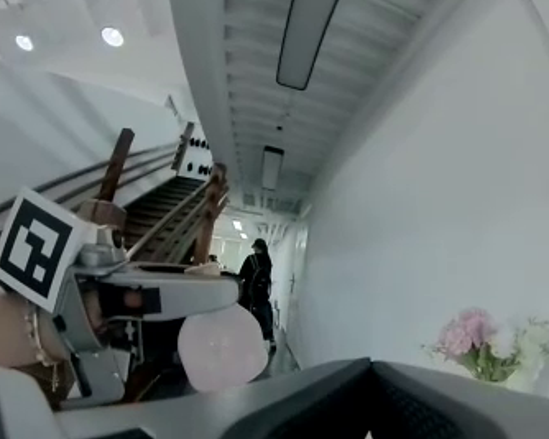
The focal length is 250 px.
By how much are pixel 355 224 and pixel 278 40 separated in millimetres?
1370

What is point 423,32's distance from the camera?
38.95 inches

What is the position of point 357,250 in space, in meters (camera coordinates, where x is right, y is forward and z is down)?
(0.473, 1.376, 0.182)

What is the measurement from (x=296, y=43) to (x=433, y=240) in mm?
1177

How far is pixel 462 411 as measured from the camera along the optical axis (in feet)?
0.146

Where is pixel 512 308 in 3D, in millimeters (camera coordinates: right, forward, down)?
(484, 338, 192)

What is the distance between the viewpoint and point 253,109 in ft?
7.995

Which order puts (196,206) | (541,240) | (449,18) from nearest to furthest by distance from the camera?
1. (541,240)
2. (449,18)
3. (196,206)

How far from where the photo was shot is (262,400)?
7.2 cm

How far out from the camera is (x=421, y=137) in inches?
33.91

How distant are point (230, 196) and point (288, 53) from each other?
13.233 feet

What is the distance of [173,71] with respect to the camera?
4.692 metres

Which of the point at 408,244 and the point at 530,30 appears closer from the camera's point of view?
the point at 530,30

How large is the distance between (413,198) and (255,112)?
203.8cm

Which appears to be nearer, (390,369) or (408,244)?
(390,369)

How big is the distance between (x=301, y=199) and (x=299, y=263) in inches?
59.78

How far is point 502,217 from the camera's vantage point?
0.413 m

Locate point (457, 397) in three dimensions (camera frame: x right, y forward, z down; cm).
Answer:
(5.3, 5.2, 5.7)

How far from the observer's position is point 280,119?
251.3 centimetres

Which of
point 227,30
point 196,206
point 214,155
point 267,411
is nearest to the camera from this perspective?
point 267,411

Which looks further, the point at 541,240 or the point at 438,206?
the point at 438,206

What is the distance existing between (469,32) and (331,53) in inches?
42.96

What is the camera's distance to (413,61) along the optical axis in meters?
1.060
